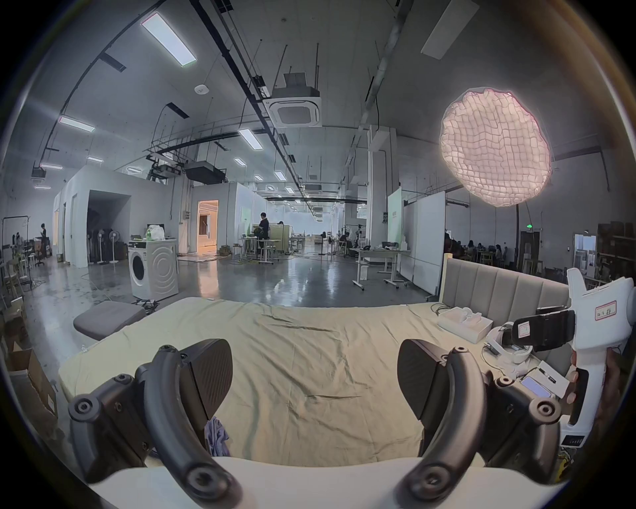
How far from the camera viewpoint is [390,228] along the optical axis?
452.8 centimetres

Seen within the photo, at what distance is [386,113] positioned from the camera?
4.628 meters

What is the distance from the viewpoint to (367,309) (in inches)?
46.52

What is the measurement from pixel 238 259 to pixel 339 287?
4.009 metres

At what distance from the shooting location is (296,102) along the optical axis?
2.496 m

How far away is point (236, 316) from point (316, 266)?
4.604 meters

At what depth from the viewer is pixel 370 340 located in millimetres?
786

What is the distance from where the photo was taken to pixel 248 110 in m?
3.826

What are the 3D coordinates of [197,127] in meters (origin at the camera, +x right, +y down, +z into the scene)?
(-4.160, -4.401, 4.600)

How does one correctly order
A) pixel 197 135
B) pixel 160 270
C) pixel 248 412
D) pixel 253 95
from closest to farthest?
1. pixel 248 412
2. pixel 160 270
3. pixel 253 95
4. pixel 197 135

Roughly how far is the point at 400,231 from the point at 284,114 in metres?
3.396

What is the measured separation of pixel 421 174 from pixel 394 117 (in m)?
2.782

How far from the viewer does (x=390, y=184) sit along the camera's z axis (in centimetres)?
591.4

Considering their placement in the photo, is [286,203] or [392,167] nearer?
[392,167]

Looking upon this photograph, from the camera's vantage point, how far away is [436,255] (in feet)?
9.030

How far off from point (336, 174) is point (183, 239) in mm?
6913

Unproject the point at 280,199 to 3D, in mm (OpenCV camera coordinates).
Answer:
(-1503, -2243, 7234)

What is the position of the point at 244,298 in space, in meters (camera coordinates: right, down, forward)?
(-1.114, 0.646, 2.666)

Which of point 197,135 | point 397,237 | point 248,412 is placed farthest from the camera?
point 197,135

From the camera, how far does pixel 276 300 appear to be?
2.656 metres

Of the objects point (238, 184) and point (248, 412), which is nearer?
point (248, 412)

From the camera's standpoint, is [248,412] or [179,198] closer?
[248,412]

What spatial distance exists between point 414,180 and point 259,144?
19.454 feet
